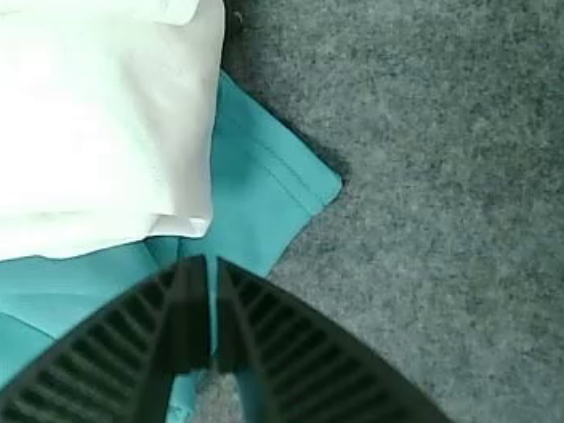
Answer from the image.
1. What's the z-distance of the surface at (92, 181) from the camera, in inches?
Looks like 7.7 in.
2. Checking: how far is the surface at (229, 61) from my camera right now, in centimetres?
Looks like 26.1 cm.
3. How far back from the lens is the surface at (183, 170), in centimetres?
It's about 20.6 cm away.
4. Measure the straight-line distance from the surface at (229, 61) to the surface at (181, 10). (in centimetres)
They're about 5.4 cm apart.
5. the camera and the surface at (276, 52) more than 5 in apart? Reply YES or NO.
YES
